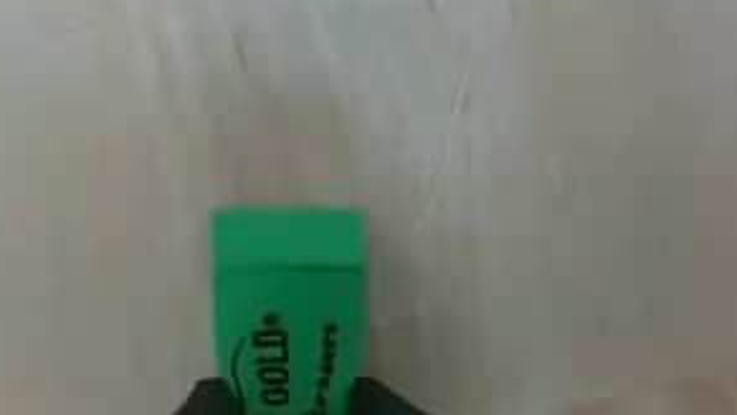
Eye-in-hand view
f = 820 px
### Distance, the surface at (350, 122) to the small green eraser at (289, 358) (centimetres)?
2.8

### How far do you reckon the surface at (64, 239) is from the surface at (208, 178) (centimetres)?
1.8

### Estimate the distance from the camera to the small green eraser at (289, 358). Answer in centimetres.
9.1

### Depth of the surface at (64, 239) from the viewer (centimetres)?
9.0

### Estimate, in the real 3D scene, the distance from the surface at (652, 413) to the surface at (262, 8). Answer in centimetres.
6.7

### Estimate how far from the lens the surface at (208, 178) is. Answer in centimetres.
9.3

